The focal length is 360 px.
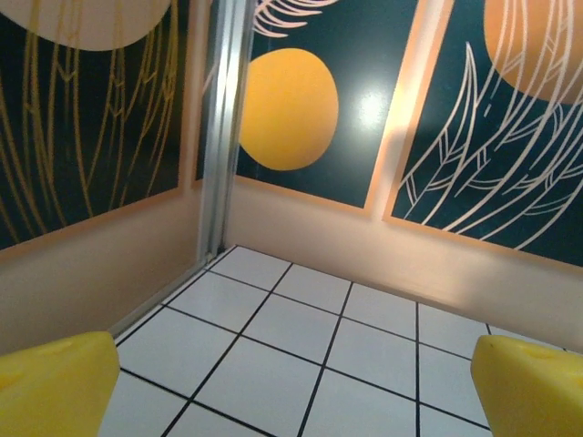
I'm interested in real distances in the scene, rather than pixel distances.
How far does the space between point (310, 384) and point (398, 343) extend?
0.141 m

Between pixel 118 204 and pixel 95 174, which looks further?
pixel 118 204

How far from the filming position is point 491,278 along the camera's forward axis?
51.3 cm

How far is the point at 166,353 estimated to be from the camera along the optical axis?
362mm

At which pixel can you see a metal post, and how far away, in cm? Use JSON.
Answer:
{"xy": [223, 127], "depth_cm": 54.9}

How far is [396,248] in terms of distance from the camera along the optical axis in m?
0.544

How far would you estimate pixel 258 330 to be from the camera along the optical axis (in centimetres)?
42.0

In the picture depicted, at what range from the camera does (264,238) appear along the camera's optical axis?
1.985 feet

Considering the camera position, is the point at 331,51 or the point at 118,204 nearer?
the point at 118,204

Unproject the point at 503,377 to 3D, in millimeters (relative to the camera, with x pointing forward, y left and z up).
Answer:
(82, -49, -36)

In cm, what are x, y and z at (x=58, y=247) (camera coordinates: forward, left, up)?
(33.8, 21.9, -2.5)

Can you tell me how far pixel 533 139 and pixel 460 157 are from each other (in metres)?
0.087

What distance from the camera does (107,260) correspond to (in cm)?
40.2

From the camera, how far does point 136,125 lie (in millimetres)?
398

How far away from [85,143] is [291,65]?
0.306 meters

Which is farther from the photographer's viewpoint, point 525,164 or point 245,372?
point 525,164

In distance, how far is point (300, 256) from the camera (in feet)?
1.943

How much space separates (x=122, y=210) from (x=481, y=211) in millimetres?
465
